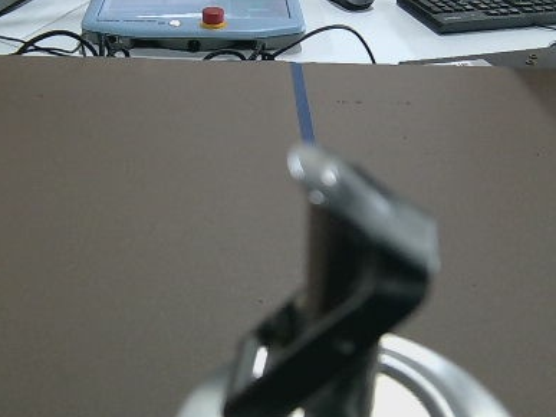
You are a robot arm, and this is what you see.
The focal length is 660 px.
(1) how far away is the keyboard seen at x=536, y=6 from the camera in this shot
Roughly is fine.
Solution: Maybe 104 cm.
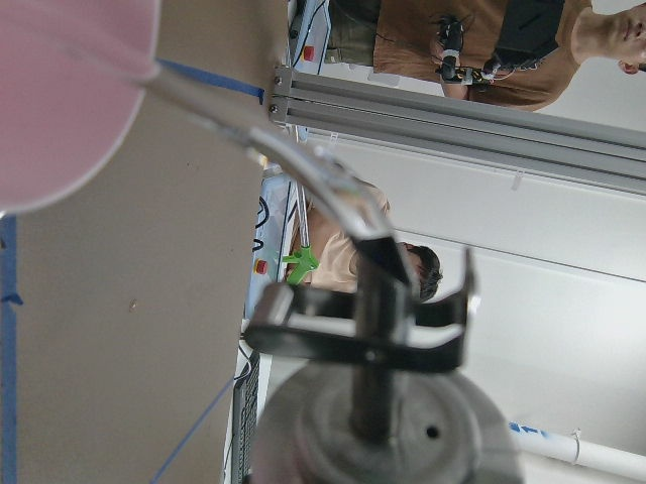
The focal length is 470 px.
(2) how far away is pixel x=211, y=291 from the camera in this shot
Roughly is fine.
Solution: Maybe 52 cm.
